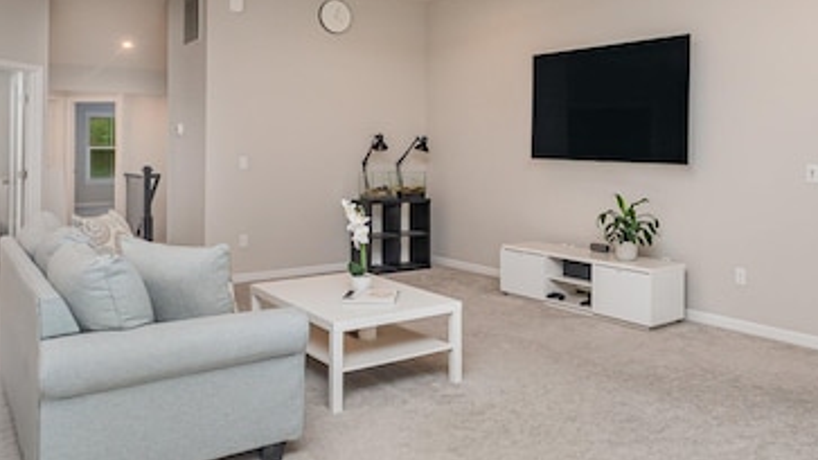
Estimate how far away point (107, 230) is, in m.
4.109
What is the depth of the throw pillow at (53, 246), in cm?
311.1
